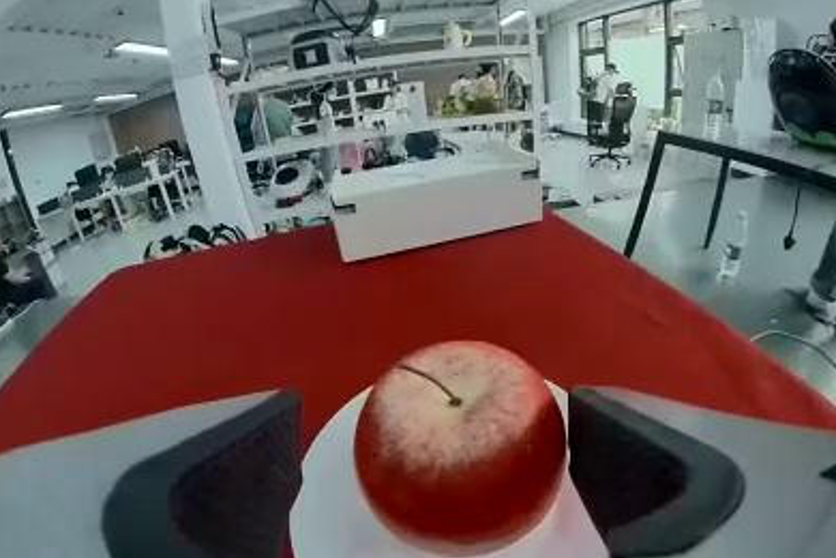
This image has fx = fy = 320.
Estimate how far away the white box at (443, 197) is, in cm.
37.2
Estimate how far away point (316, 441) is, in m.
0.156
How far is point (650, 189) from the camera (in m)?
1.268
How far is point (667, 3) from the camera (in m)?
3.824
